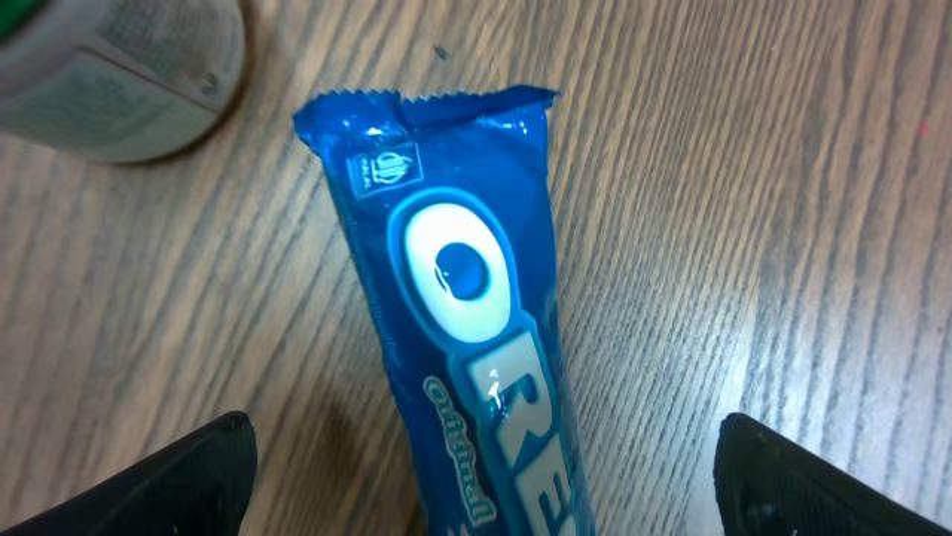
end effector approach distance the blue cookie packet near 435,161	31 millimeters
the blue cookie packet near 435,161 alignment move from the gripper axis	left 8 millimeters; up 48 millimeters
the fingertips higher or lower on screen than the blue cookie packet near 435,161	lower
